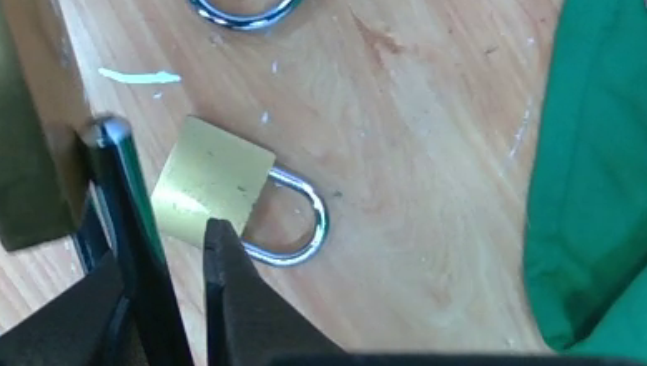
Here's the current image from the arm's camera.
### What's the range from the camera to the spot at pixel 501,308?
Maybe 319 millimeters.

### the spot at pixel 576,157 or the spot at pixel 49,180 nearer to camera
That would be the spot at pixel 49,180.

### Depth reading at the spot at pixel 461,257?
314 millimeters from the camera.

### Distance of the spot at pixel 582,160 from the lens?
Around 313 millimeters.

